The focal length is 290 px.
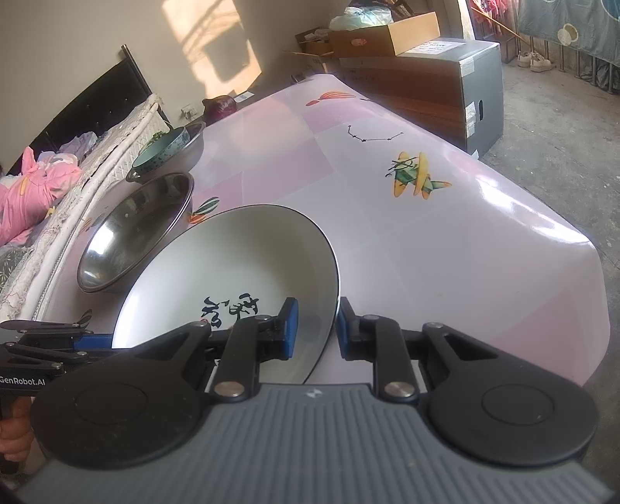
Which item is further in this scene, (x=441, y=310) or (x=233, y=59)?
(x=233, y=59)

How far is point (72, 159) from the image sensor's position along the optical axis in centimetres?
97.6

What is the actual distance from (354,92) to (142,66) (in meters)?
1.85

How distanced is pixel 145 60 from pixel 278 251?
2.12 meters

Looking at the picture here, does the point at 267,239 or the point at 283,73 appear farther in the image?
the point at 283,73

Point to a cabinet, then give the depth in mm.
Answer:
(457,92), 730 mm

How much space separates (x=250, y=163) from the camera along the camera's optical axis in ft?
1.22

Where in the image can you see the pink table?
[426,240]

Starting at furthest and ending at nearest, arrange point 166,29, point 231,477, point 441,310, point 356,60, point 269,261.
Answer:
point 166,29 > point 356,60 > point 269,261 > point 441,310 > point 231,477

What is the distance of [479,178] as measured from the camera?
21.7cm

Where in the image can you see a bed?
(35, 186)

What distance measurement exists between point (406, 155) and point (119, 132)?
1.45m

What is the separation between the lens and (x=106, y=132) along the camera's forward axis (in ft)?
4.70

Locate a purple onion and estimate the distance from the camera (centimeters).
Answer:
[218, 106], 66.0 centimeters

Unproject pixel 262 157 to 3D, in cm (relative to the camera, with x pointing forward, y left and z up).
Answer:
(36.9, 7.0, 10.3)

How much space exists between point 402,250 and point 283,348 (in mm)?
129

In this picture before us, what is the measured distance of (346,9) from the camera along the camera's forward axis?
0.82 metres

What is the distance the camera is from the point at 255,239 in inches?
7.27

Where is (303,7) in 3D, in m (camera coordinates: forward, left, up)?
(1.538, 0.079, 1.576)

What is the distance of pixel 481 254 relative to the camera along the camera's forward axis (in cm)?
16.9

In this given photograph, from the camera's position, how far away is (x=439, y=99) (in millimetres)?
808
